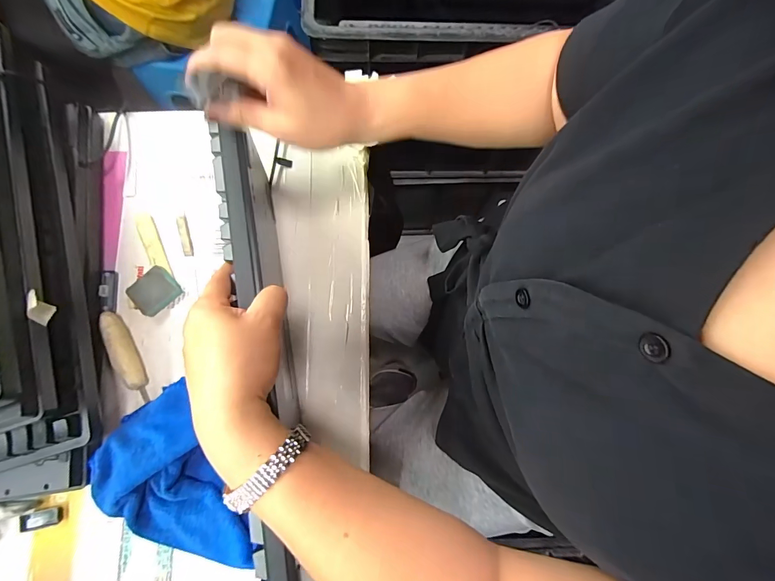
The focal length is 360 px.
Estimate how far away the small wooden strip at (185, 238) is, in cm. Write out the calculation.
Edge pixels: (180, 215), (189, 256)
Real span ≈ 5.1 cm
Span in pixels = √((189 − 180)² + (256 − 215)²) = 42 px
Distance from the camera = focal length × real span / span in pixels = 360 × 5.1 / 42 = 43.7 cm
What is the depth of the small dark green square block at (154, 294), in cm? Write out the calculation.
Edge pixels: (134, 307), (173, 276)
Real span ≈ 5.8 cm
Span in pixels = √((173 − 134)² + (307 − 276)²) = 50 px
Distance from the camera = focal length × real span / span in pixels = 360 × 5.8 / 50 = 41.8 cm
